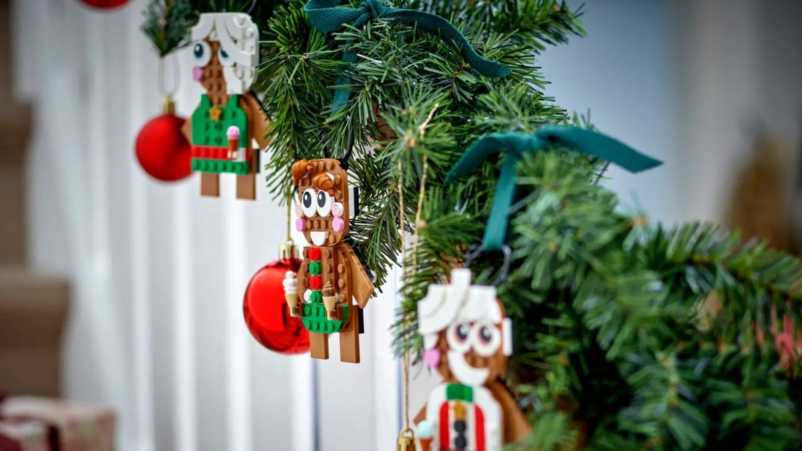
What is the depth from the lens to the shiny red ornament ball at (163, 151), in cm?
115.7
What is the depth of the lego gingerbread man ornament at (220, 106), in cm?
107.7
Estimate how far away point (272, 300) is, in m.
1.033
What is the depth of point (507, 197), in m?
0.900
